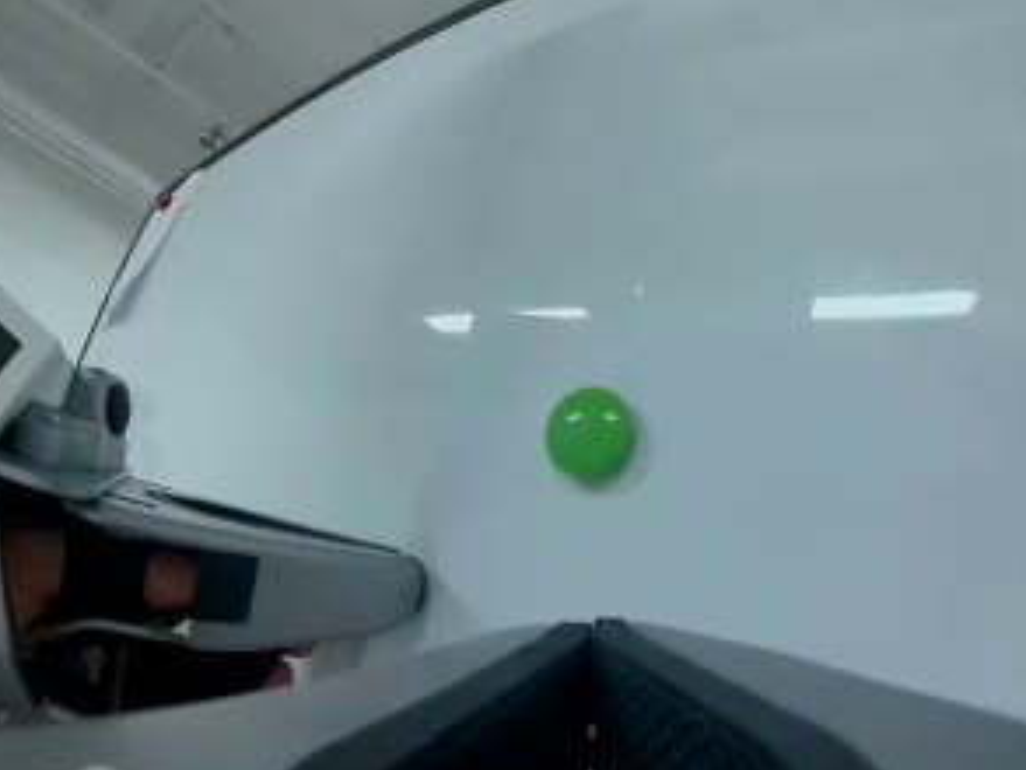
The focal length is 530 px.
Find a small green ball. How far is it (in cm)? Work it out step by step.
Pixel: (586, 432)
Edges: (559, 468), (623, 403)
Apparent size = √((623 - 559)² + (468 - 403)²) = 91 px
Real size ≈ 2.9 cm
Depth = focal length × real size / apparent size = 530 × 2.9 / 91 = 16.9 cm
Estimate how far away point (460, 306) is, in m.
0.23
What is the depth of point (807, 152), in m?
0.18
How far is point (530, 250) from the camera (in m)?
0.22
